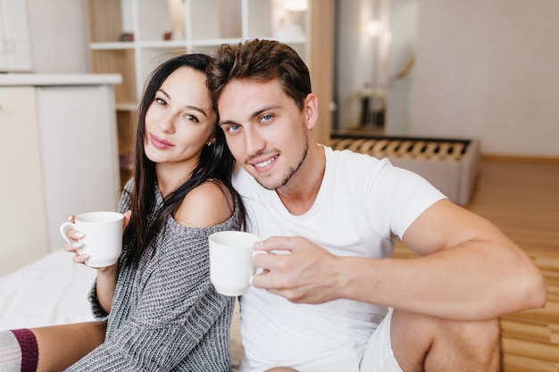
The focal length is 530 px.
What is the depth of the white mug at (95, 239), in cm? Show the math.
Endpoints: (59, 232), (123, 232)
Real span ~ 12.8 cm
Span in the image = 123 - 59 = 64 px
Depth = focal length * real span / span in the image = 530 * 12.8 / 64 = 106.0 cm
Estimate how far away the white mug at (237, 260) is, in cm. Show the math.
Endpoints: (234, 230), (234, 296)
Real span ~ 10.3 cm
Span in the image = 296 - 230 = 66 px
Depth = focal length * real span / span in the image = 530 * 10.3 / 66 = 82.7 cm
